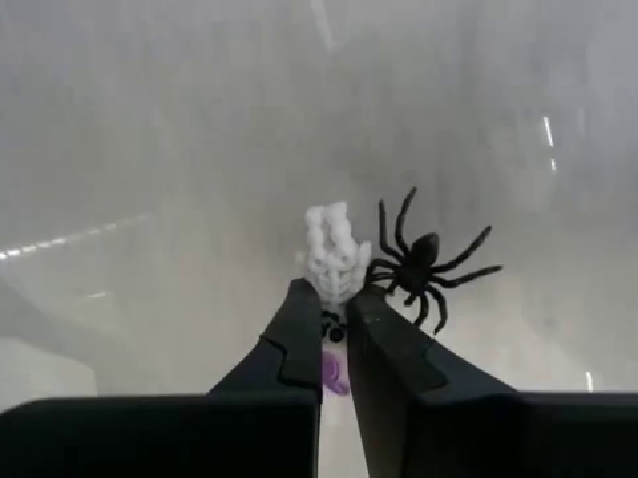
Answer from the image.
Quick one: how much further out is the spot at pixel (76, 316) than the spot at pixel (274, 365) (mm)?
=> 69 millimetres
Which is further into the scene, the spot at pixel (610, 52) or the spot at pixel (152, 282)?
=> The spot at pixel (152, 282)
please estimate depth for the spot at pixel (170, 64)
Give it in mm.
=> 104 millimetres
Tell me how far into the scene the spot at pixel (606, 268) sits, measured from the camera. Give it in mm.
=> 98 millimetres
What's the distance to the spot at pixel (297, 311) from the camera position (mm)?
=> 88 millimetres
